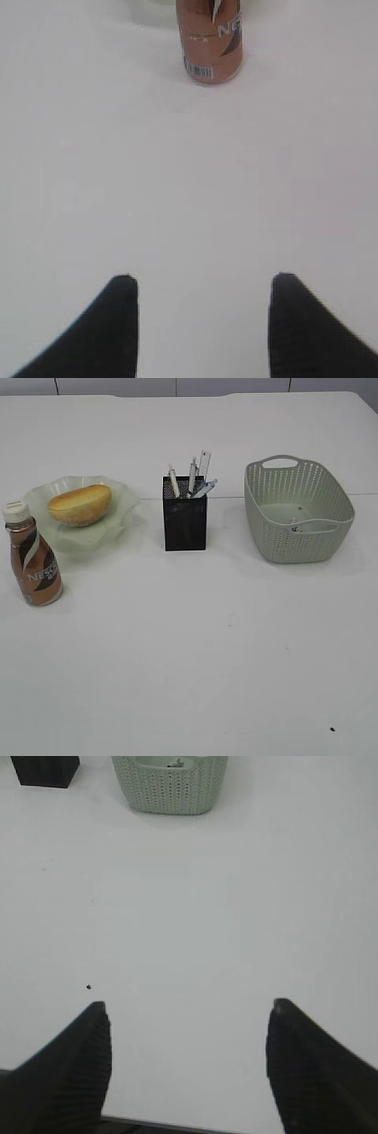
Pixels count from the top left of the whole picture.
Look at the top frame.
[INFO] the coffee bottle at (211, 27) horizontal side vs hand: right
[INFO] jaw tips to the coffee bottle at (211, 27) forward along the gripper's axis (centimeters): 35
